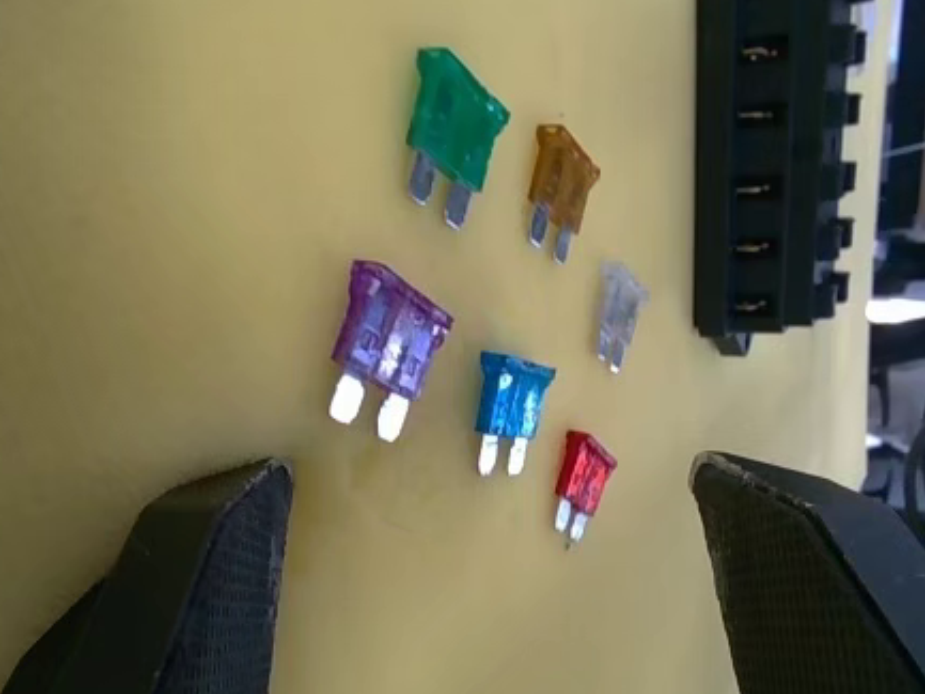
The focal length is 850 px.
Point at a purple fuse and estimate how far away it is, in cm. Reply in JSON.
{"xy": [392, 334], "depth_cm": 10.9}
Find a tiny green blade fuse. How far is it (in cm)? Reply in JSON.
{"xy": [458, 124], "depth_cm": 11.7}
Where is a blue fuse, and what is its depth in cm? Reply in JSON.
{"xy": [513, 381], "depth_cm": 13.6}
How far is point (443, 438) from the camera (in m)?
0.13
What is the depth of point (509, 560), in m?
0.15
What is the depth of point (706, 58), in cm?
21.3
